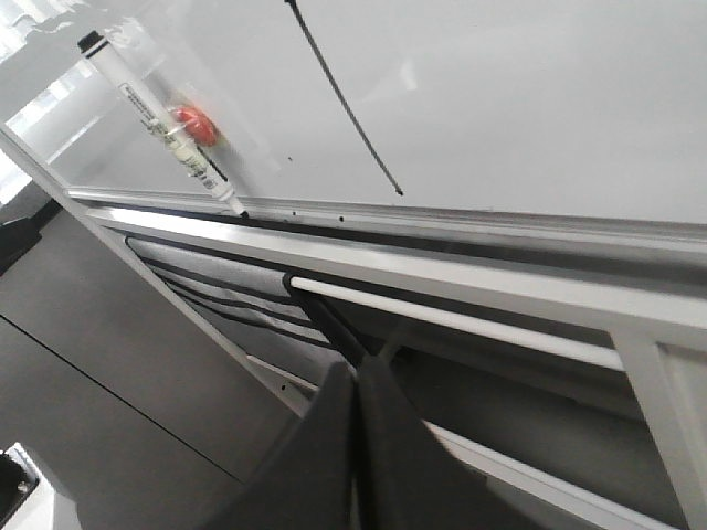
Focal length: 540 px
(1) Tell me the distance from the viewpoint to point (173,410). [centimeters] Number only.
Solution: 114.3
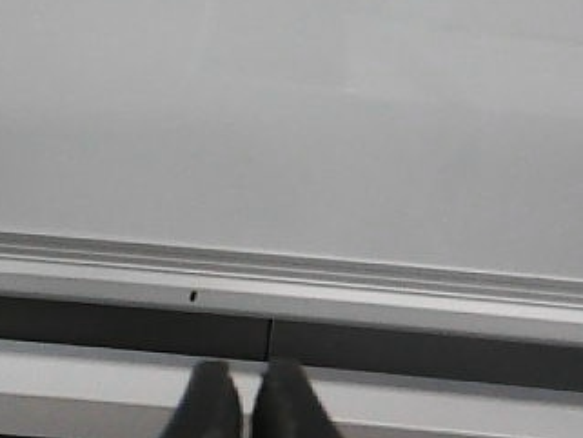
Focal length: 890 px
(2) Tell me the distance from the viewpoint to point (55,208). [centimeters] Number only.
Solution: 26.1
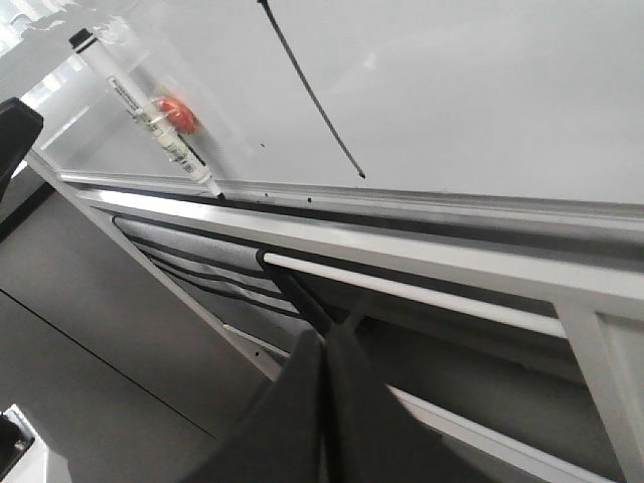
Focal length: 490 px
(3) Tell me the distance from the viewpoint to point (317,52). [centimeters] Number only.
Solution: 21.7
